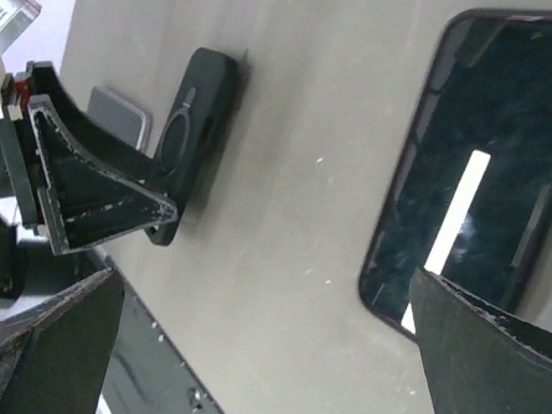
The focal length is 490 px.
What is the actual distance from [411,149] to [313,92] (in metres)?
0.093

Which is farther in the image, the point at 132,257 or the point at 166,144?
the point at 132,257

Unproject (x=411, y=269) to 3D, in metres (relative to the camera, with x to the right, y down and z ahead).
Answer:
(0.064, 0.029, 0.228)

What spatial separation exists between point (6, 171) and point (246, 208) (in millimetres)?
154

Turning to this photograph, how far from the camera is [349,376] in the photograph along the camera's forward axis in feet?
0.860

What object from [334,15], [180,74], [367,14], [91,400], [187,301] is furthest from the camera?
[180,74]

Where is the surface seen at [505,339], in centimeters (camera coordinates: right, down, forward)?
(4.4, 2.5, 9.2)

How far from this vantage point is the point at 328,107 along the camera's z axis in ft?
0.964

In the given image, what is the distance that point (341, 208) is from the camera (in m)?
0.278

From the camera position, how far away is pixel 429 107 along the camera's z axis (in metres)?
0.230

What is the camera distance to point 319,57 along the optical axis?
0.996 feet

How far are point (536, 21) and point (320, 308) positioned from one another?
0.178m

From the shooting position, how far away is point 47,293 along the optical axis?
51.2cm

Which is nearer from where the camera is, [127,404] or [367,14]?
[367,14]

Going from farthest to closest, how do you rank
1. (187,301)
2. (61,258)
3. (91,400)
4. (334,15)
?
1. (61,258)
2. (187,301)
3. (334,15)
4. (91,400)

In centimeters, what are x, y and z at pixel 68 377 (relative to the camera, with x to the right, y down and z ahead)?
(-4.7, 3.8, 10.8)

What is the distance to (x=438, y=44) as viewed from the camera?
234 millimetres

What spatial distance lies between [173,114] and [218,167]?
6.1cm

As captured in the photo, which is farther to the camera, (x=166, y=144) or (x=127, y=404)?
(x=127, y=404)

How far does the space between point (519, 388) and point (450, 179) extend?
14.5cm

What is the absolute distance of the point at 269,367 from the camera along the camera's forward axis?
1.019 ft

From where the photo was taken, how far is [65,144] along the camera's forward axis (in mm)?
293

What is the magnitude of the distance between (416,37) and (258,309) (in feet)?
0.629
